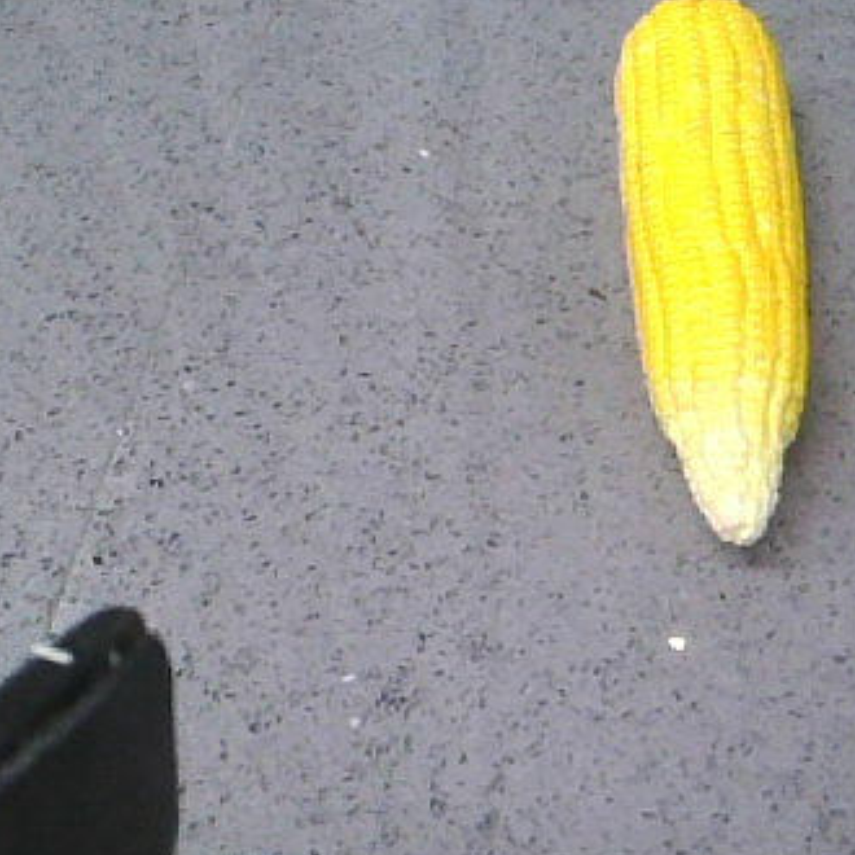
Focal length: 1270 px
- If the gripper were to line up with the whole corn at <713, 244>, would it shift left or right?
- Right!
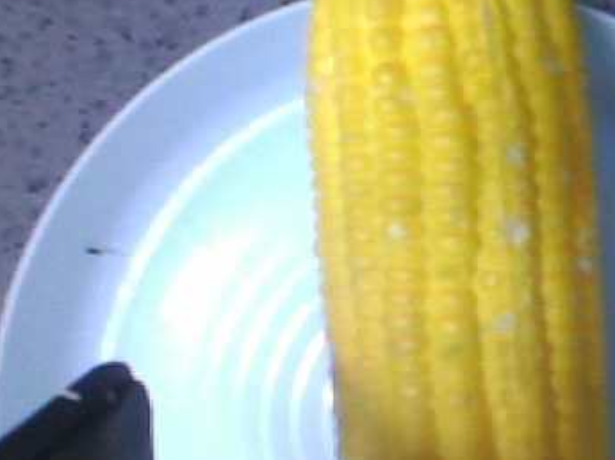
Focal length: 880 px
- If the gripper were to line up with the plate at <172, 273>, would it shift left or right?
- Left!
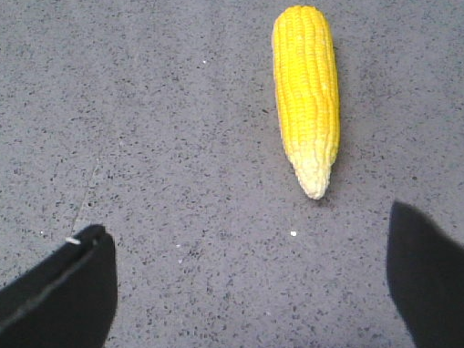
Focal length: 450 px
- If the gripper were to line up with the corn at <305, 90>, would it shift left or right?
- Right!
